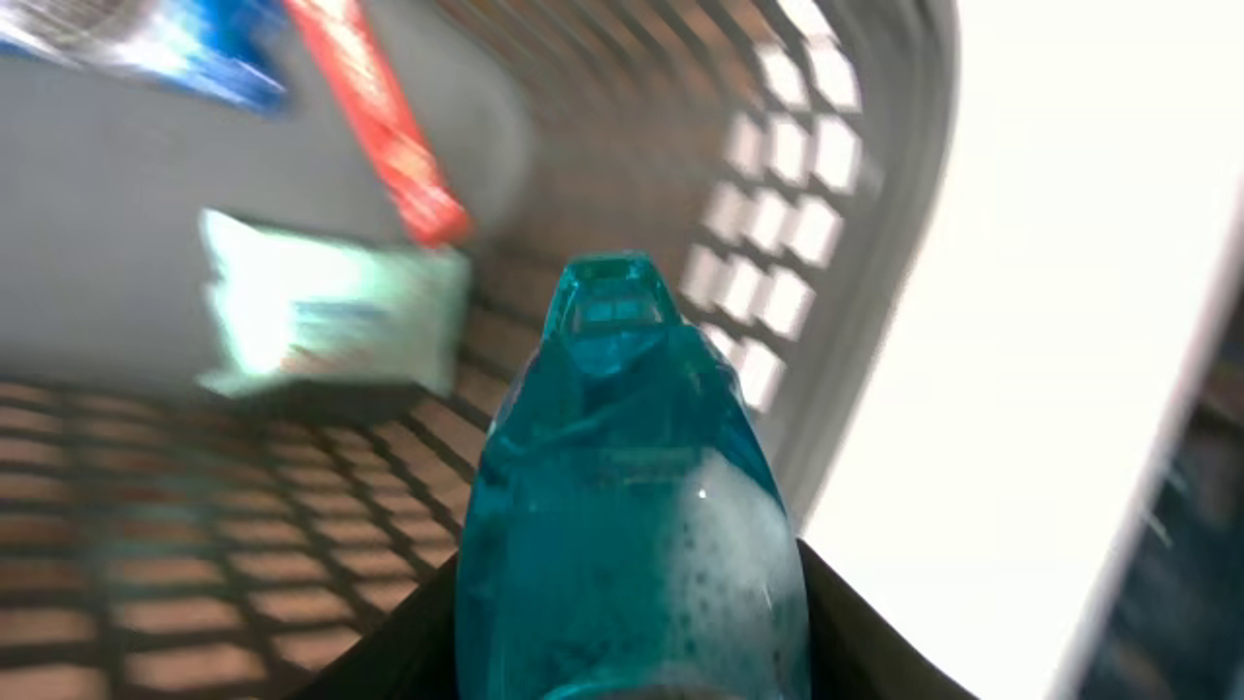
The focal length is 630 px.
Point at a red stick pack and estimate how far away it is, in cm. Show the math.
Position in the image: (380, 117)
Endpoints: (354, 129), (407, 102)
Apparent span = √((407 - 354)² + (129 - 102)²) = 59 px
True span ≈ 3.3 cm
Depth = focal length · true span / apparent span = 630 · 3.3 / 59 = 35.2 cm
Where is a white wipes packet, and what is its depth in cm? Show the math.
Position in the image: (331, 312)
Endpoints: (207, 301), (457, 341)
Apparent span = √((457 - 207)² + (341 - 301)²) = 253 px
True span ≈ 13.3 cm
Depth = focal length · true span / apparent span = 630 · 13.3 / 253 = 33.1 cm
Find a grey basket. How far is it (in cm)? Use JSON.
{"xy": [817, 175], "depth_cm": 28.0}
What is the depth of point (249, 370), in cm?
30.3
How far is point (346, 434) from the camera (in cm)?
34.8
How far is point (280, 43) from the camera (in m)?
0.292
